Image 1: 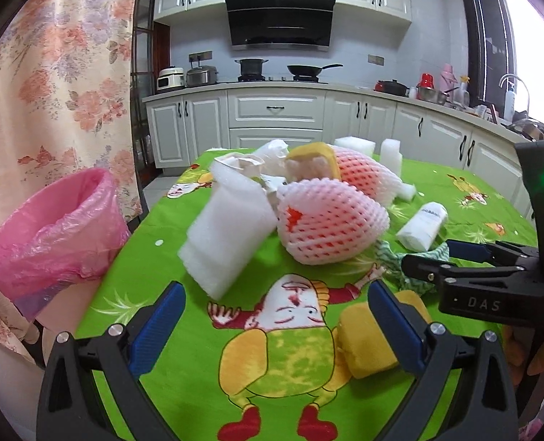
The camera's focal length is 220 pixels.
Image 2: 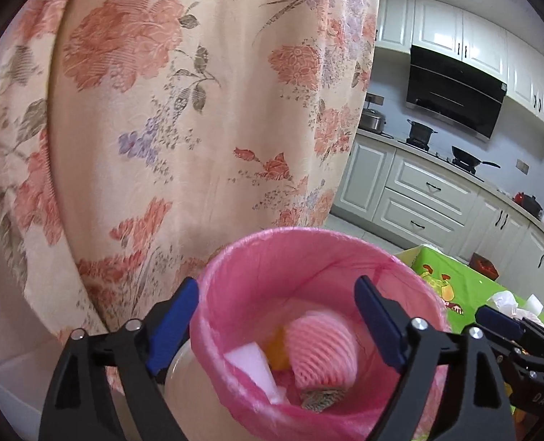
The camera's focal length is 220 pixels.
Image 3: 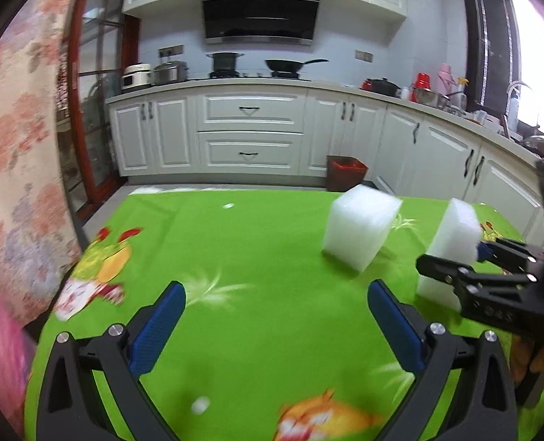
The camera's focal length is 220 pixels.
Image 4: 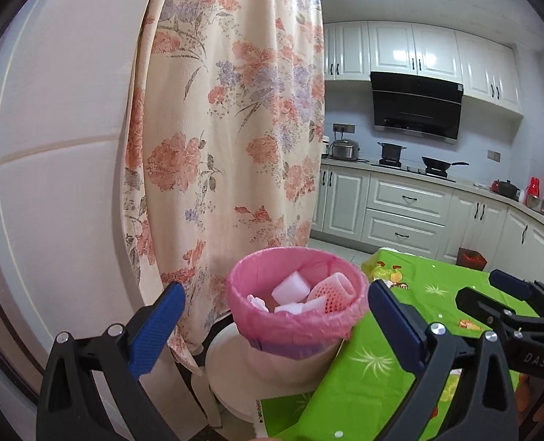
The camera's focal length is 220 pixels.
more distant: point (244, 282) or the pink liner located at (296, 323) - point (244, 282)
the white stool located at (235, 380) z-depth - 36 cm
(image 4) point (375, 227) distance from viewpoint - 180 cm
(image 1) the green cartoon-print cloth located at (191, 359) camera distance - 13 cm
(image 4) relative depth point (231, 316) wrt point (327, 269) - 10 cm
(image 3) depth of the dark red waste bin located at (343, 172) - 134 cm
